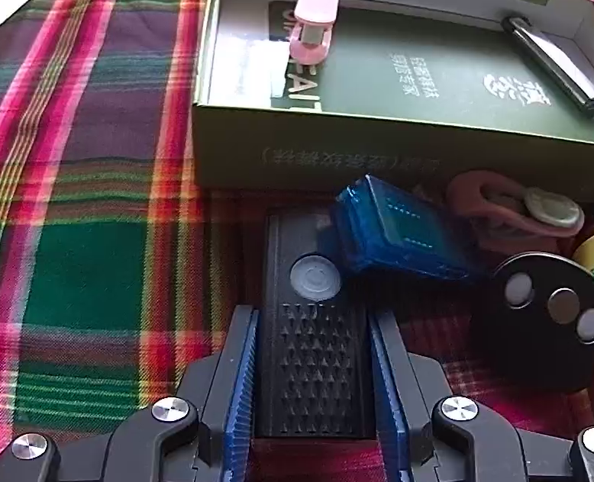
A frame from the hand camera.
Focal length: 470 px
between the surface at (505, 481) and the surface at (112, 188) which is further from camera the surface at (112, 188)
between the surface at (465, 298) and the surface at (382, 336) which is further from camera the surface at (465, 298)
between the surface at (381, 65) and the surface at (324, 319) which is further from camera the surface at (381, 65)
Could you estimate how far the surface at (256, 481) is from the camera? roughly 0.110m
